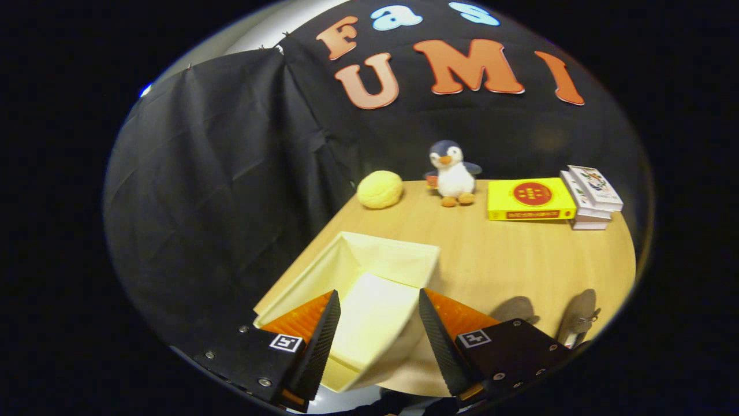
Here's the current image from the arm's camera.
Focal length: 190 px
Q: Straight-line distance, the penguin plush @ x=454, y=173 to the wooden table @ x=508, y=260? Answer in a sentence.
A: I get 32.8 centimeters.
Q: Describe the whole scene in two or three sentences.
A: A two-fingered gripper with orange and black parts reaches toward a light wooden table holding an open cream bin, a round yellow object, a penguin plush and some boxes or books. Behind the table hangs a black cloth with large orange and blue letters on it. The view is circular, with black around the edges, as if seen through a fisheye lens.
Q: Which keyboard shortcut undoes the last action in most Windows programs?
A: Ctrl+Z
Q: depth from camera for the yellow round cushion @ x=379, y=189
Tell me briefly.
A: Looks like 61.4 centimeters.
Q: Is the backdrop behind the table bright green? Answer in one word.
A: No
